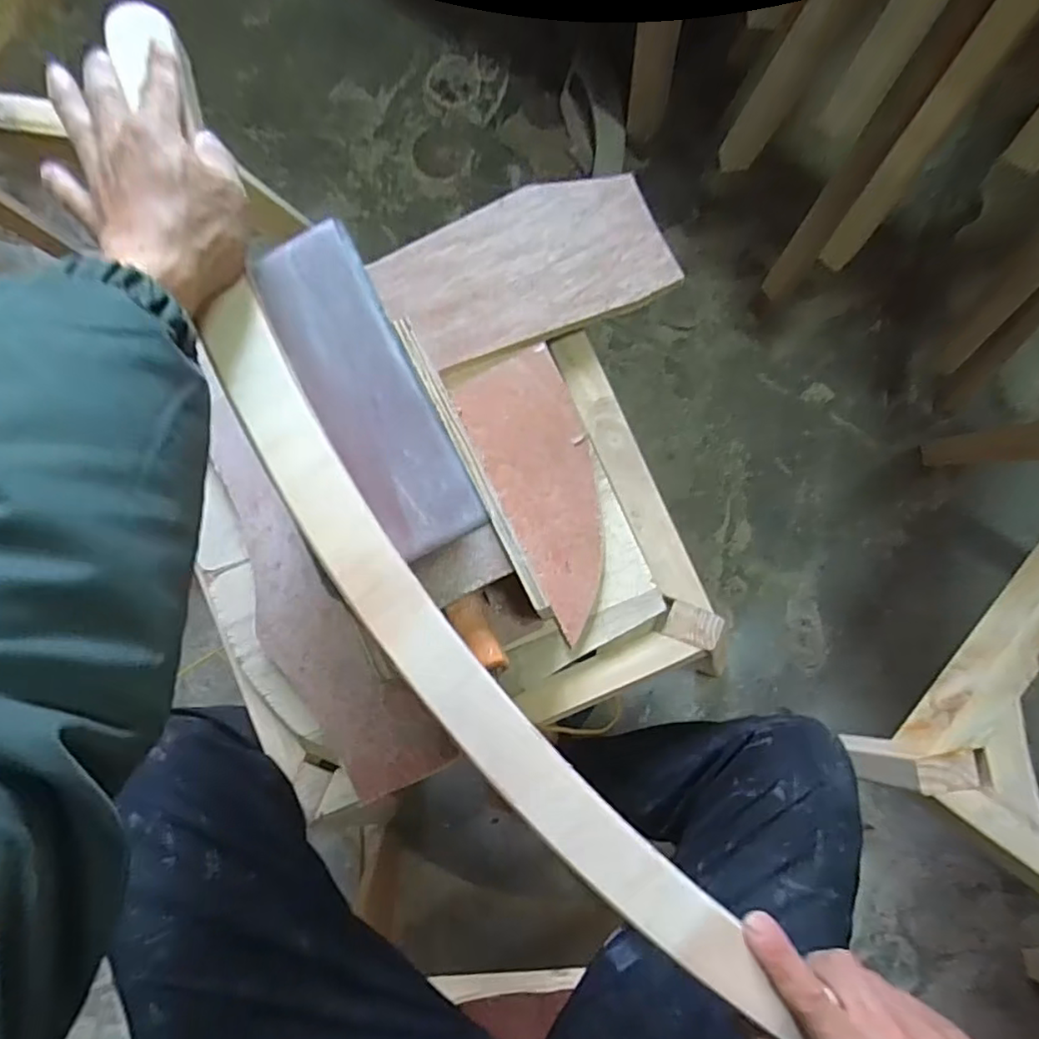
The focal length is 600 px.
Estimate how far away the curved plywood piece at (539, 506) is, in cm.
54.6
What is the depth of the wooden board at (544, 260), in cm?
56.9
